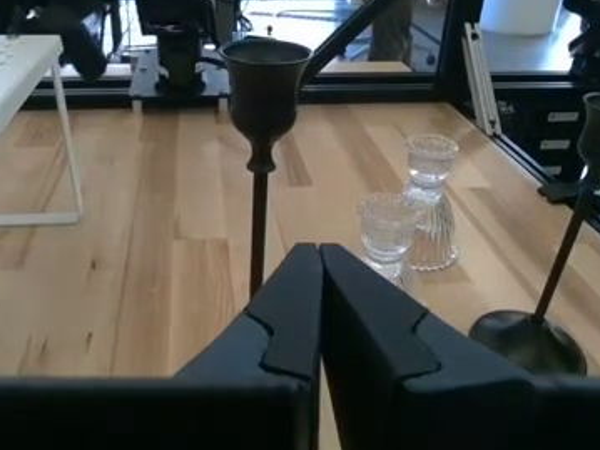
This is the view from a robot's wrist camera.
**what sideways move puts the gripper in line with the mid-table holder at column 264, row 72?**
1.3cm to the left

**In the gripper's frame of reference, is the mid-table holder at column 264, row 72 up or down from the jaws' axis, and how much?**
2.7cm up

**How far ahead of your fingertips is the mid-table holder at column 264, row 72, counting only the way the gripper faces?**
8.1cm

